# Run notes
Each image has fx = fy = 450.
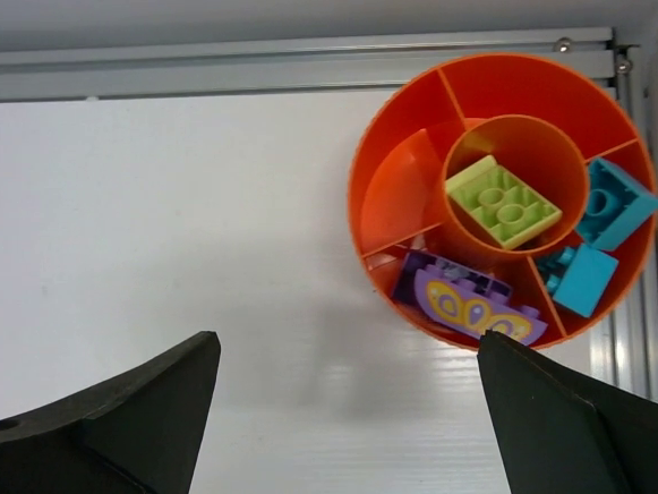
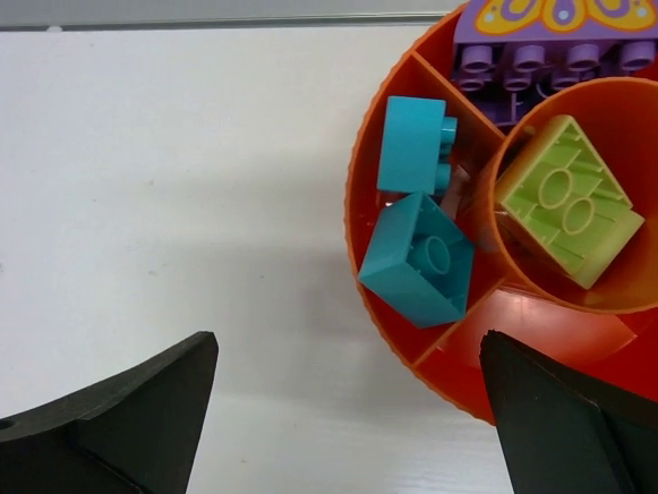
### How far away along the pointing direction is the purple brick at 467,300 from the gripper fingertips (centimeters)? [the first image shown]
I'd say 3.8 centimeters.

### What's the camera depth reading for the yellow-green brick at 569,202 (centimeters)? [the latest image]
Roughly 13.9 centimeters from the viewpoint.

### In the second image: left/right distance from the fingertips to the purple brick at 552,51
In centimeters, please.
6.4 centimeters right, more or less.

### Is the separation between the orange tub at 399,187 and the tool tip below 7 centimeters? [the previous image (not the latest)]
No.

